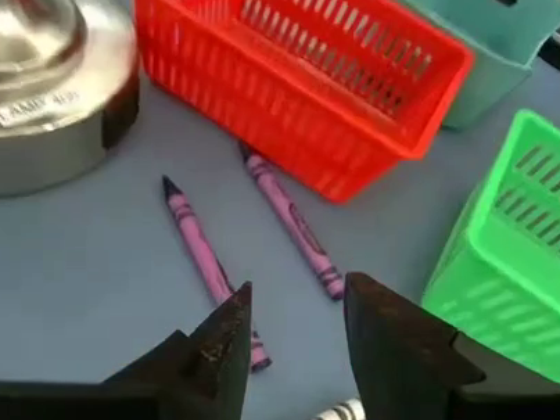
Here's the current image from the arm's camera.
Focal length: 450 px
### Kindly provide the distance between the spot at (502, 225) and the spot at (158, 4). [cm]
20.9 cm

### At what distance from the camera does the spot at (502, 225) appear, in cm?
25.5 cm

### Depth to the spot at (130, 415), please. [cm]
3.5 cm

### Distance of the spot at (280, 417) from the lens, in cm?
15.8 cm

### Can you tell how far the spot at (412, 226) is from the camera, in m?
0.235 m

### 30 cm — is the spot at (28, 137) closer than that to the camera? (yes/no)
yes

